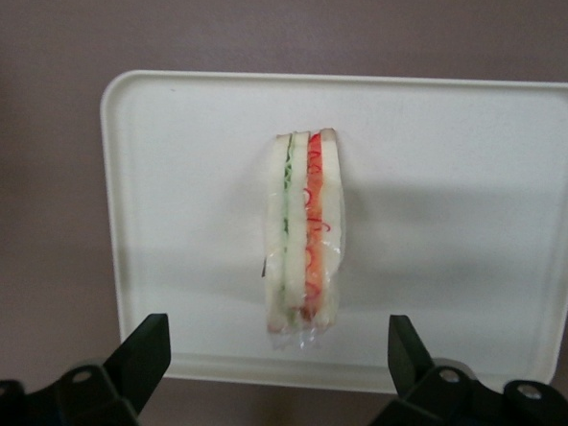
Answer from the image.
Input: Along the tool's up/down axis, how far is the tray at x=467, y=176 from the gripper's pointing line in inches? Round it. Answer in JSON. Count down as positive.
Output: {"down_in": -2}
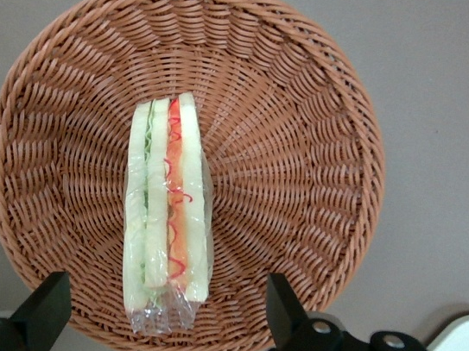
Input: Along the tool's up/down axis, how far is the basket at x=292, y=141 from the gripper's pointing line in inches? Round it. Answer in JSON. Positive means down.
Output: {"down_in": -2}
